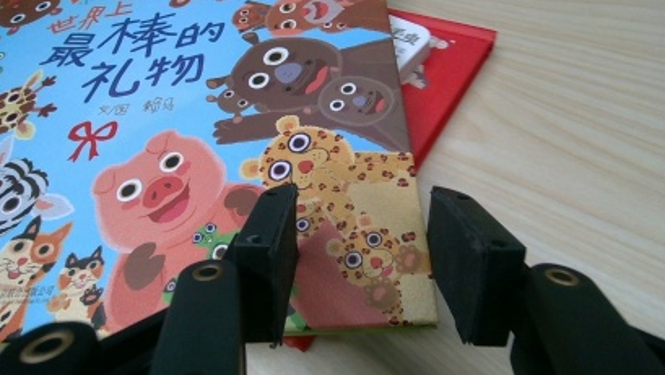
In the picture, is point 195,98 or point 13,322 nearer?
point 13,322

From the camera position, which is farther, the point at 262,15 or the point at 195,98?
the point at 262,15

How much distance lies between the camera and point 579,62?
173 millimetres

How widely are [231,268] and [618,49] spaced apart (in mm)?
208

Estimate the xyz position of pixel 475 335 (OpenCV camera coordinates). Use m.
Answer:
(0.028, 0.029, 0.070)

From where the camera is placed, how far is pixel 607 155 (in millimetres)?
144

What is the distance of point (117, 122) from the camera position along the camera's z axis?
0.157 m

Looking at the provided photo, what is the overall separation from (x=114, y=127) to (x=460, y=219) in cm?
15.2

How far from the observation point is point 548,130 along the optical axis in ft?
0.507

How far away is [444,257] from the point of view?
0.084m

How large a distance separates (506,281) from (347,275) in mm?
40

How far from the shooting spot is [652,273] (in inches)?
4.67

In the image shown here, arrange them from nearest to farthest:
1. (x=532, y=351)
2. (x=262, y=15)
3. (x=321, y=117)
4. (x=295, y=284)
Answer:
1. (x=532, y=351)
2. (x=295, y=284)
3. (x=321, y=117)
4. (x=262, y=15)

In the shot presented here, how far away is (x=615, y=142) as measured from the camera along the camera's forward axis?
146 millimetres

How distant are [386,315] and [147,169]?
0.111 m

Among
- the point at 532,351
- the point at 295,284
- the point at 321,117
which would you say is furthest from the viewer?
the point at 321,117

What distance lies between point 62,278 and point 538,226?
0.176 meters

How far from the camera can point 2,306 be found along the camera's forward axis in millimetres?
119

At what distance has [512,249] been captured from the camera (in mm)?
65

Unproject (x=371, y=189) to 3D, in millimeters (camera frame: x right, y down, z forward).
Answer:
(13, 1, 123)

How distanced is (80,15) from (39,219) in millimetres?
136

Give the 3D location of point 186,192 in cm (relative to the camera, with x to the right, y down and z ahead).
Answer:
(-5.6, 0.2, 13.5)

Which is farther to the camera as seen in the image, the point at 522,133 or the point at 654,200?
the point at 522,133
